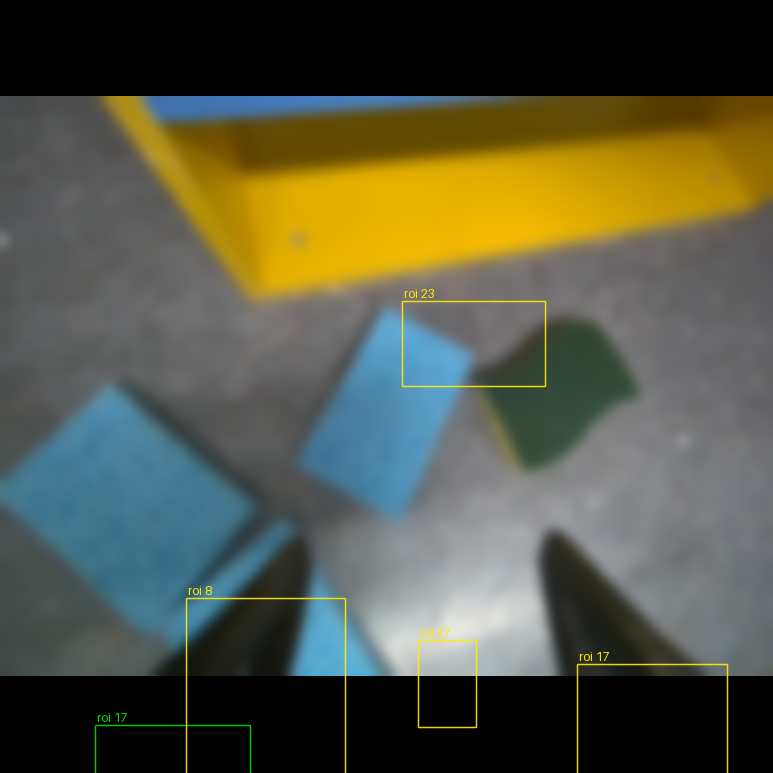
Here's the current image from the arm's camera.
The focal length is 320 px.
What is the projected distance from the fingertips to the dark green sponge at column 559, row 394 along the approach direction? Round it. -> Roughly 14 centimetres.
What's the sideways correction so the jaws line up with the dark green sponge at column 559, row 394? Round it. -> Right: 10 centimetres.
